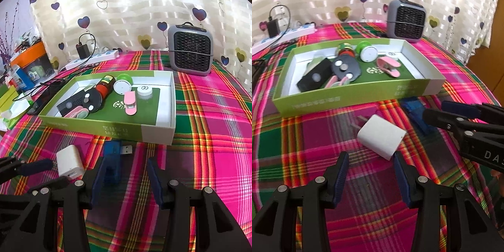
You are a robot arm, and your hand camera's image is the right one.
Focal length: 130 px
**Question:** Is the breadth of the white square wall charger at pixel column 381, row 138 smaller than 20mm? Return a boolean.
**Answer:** False

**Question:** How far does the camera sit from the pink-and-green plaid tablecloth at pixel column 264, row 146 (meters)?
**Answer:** About 0.119m.

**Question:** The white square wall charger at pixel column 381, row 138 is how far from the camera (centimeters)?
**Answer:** About 12.1cm.

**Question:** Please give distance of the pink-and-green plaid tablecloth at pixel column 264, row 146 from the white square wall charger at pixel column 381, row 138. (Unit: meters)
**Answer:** About 0.140m.

